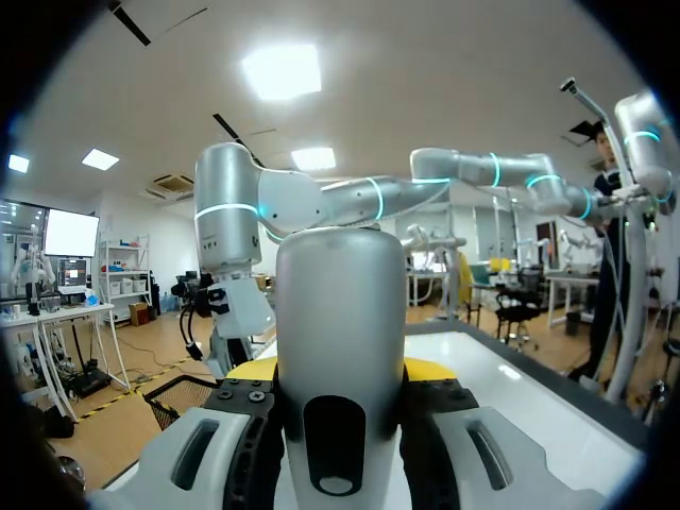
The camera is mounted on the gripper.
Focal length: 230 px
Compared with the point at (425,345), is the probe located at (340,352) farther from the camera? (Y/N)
N.

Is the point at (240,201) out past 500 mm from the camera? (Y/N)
N.

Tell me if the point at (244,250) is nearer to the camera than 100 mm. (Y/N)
N.

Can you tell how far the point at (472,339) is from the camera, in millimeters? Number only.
562

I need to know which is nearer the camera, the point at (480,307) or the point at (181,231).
point at (480,307)

